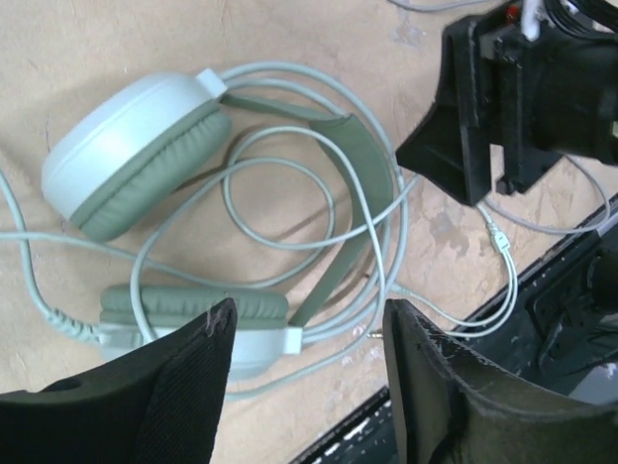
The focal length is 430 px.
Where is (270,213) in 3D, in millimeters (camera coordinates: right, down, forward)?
(-27, -13, 317)

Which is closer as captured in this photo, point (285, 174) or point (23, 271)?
point (23, 271)

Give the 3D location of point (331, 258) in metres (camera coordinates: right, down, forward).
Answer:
(0.018, 0.020, 0.326)

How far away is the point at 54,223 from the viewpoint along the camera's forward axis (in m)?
0.269

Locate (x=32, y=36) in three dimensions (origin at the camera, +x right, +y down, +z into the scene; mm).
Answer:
(-165, -117, 267)

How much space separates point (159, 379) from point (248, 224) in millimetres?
230

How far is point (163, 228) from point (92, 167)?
0.287ft

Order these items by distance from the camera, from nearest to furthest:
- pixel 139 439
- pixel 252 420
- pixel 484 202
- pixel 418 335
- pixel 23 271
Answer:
pixel 139 439 < pixel 418 335 < pixel 23 271 < pixel 252 420 < pixel 484 202

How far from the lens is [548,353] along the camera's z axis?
0.395 m

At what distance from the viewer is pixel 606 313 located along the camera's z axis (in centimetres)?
41.4

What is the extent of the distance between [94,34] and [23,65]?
0.045 meters

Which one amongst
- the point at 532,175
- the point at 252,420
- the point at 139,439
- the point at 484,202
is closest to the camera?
the point at 139,439

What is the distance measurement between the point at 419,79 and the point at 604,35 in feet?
0.619

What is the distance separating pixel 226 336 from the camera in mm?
131

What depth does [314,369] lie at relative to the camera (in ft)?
1.050

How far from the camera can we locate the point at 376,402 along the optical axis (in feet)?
1.142

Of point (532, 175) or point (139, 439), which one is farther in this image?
point (532, 175)

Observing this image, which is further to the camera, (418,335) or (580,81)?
(580,81)

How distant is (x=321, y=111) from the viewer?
0.322 meters

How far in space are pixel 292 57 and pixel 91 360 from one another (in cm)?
25.1

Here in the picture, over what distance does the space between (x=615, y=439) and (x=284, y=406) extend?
308 mm

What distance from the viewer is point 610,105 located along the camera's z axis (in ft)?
0.559

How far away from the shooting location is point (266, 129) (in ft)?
1.025
